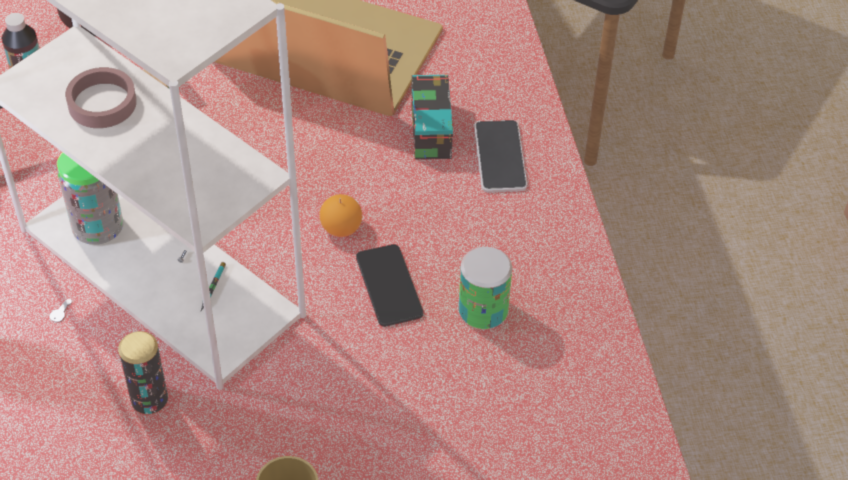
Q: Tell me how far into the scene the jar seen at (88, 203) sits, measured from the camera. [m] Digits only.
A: 2.28
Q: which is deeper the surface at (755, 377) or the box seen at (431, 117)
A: surface at (755, 377)
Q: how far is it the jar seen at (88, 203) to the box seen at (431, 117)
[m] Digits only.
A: 0.55
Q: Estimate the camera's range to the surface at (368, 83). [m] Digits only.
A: 2.49
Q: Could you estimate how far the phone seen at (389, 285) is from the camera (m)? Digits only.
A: 2.32
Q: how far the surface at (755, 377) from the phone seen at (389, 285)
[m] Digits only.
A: 0.96
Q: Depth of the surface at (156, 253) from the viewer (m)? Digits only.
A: 2.35
